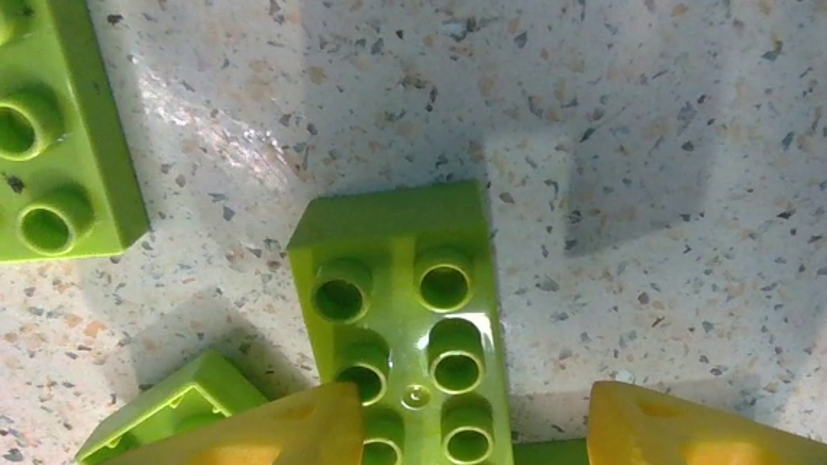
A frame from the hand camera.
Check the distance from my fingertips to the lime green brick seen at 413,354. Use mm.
roughly 14 millimetres

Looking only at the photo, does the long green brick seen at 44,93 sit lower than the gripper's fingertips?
no

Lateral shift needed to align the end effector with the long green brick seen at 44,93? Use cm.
left by 7 centimetres

